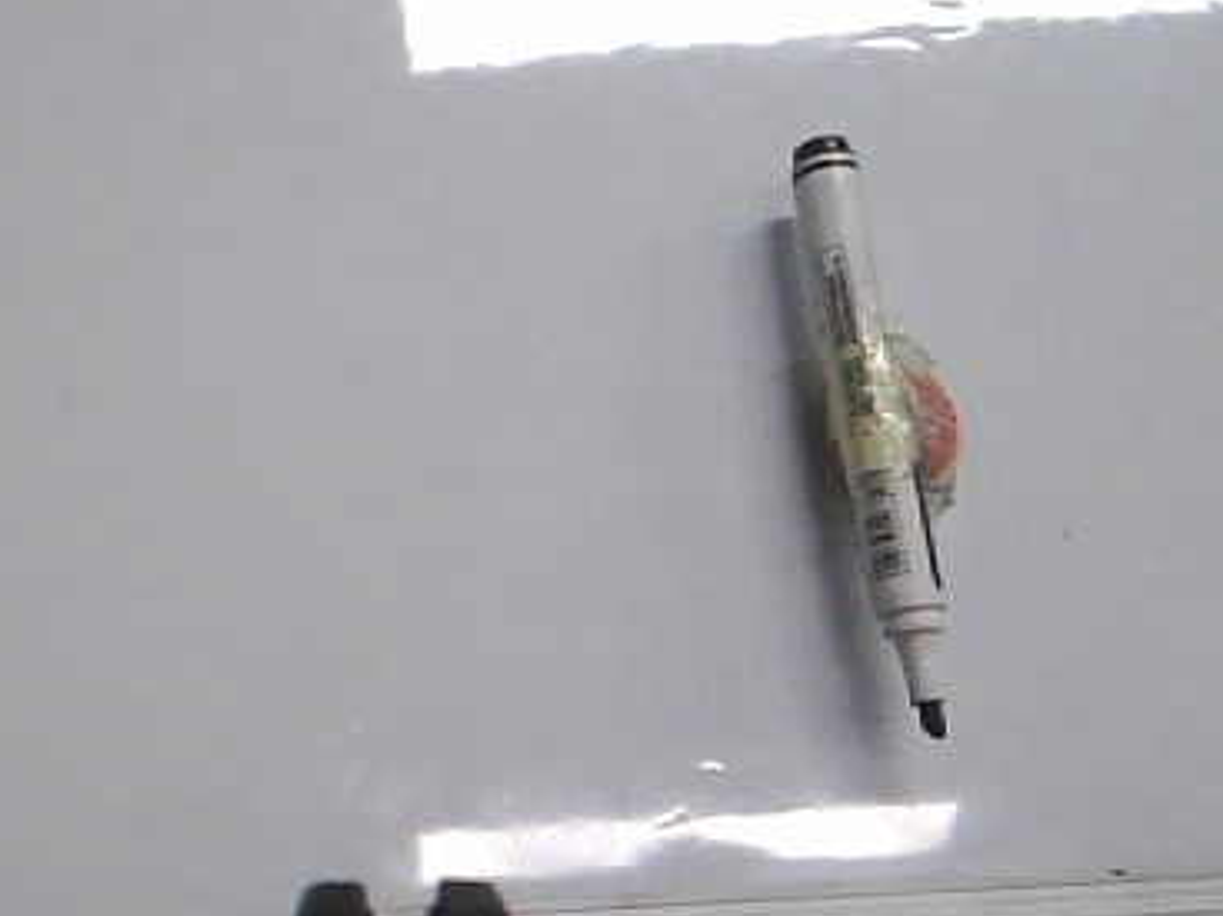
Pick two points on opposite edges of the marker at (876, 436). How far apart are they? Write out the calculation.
Real size ~ 13.7 cm
Opposite edges: (823, 137), (930, 733)
Size in pixels = sqrt((930 - 823)**2 + (733 - 137)**2) = 606 px
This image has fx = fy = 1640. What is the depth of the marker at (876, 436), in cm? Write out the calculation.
Distance = focal length * real size / size in pixels = 1640 * 13.7 / 606 = 37.1 cm
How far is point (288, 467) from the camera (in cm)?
37.0
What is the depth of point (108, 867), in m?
0.344
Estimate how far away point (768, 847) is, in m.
0.351
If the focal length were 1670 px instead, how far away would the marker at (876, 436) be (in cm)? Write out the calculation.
Distance = focal length * real size / size in pixels = 1670 * 13.7 / 606 = 37.8 cm
